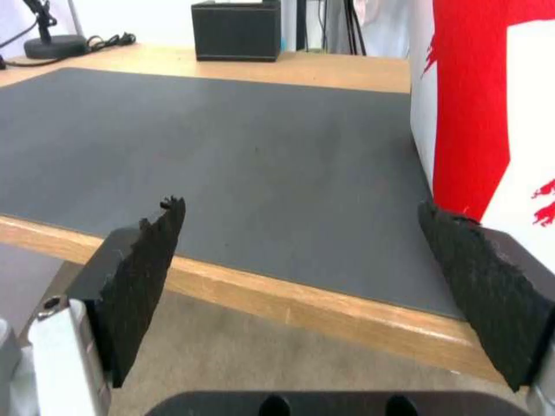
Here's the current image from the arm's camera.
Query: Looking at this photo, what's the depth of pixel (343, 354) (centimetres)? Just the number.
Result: 101
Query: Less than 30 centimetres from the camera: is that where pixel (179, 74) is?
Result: nope
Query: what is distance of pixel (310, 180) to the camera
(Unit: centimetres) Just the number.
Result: 32
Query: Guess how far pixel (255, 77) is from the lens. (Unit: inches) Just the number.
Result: 23
